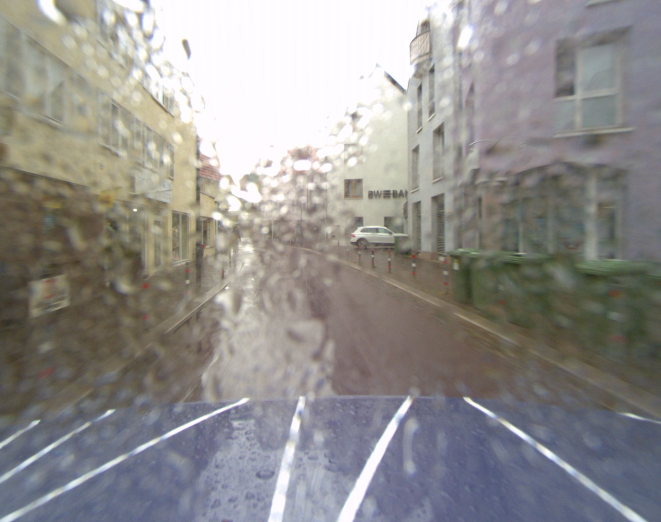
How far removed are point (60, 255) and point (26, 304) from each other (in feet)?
7.21

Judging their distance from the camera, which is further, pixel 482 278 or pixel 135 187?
pixel 135 187

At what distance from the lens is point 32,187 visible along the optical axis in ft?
18.0

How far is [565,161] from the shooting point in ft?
24.6

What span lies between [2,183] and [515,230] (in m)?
12.7

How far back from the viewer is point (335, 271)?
1279cm

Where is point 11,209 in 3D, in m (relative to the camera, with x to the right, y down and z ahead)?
(-5.59, -0.89, 5.09)

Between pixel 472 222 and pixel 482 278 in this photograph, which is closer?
pixel 482 278

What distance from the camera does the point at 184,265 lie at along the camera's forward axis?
14.2m

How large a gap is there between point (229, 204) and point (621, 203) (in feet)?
84.5

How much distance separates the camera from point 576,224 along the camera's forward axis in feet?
27.5

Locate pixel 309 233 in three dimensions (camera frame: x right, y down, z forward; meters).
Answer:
(-2.60, -3.37, 37.63)

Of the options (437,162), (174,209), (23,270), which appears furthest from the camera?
(437,162)

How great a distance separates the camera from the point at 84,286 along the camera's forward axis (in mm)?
7107

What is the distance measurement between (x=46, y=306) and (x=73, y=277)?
6.32 ft

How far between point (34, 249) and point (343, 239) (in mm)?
23616

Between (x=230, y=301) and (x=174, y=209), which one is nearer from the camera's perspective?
(x=230, y=301)

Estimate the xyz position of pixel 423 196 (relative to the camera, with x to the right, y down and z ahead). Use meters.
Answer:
(4.35, -3.10, 15.42)

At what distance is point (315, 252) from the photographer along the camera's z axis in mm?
21788

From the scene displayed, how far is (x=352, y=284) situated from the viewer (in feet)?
33.3

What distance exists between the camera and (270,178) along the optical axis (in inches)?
1476

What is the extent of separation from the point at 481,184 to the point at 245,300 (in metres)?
6.39

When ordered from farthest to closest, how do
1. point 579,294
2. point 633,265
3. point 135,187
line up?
point 135,187
point 633,265
point 579,294
